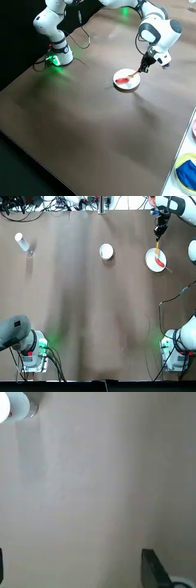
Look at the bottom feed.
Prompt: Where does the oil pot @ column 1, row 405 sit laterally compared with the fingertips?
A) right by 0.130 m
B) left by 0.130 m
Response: B)

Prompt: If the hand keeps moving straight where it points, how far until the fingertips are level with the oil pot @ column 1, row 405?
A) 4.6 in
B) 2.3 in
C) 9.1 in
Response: C)

